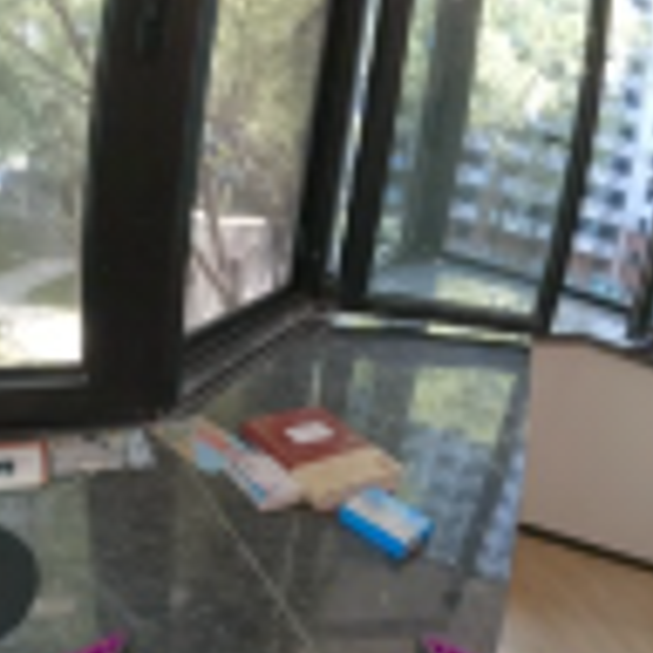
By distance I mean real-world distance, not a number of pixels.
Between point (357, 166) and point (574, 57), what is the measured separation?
741mm

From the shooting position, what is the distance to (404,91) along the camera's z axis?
1.387 m

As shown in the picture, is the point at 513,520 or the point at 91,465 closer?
the point at 91,465

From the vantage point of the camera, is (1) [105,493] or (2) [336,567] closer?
(2) [336,567]

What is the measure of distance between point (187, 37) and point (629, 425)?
6.433ft

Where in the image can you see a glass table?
[261, 588]

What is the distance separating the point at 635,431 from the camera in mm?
1985

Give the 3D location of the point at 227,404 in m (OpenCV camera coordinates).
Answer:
(-0.168, 0.131, 1.005)

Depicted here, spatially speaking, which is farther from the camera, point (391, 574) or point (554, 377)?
point (554, 377)

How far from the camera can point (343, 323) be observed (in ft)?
5.006

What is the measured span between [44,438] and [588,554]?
218.6 cm

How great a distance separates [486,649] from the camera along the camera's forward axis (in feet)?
1.828

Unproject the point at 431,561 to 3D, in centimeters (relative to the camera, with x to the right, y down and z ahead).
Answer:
(13.6, 28.6, 69.4)

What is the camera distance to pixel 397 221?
1517 millimetres

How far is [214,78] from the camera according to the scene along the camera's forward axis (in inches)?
37.86

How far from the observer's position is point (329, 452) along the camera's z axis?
2.791 ft

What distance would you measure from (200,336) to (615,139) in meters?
1.757

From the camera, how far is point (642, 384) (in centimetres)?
193.7
